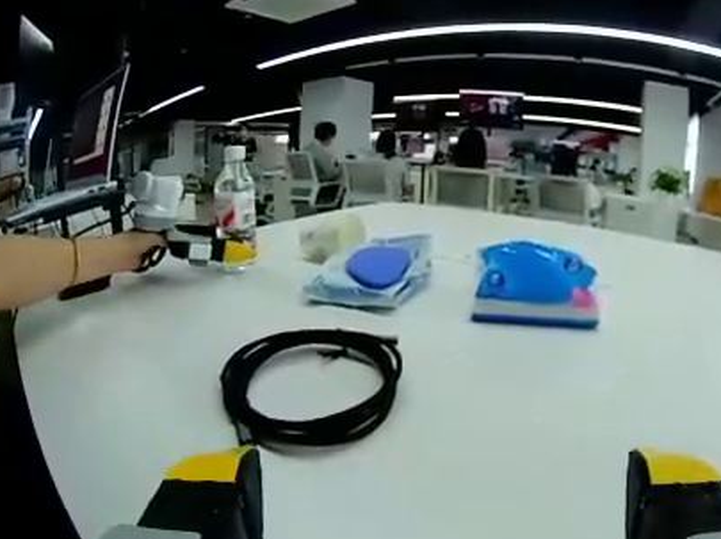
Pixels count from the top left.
Seen from the camera, point column 267, row 306 lies at a depth of 41.4 centimeters.
Comparing how far point column 153, row 296 and point column 435, row 257 are from the camera, the farther is point column 435, row 257.
Out of point column 175, row 372 and point column 178, row 442, the one further from the camera is point column 175, row 372.
The camera sees point column 720, row 150 at a depth of 327.1 centimeters.
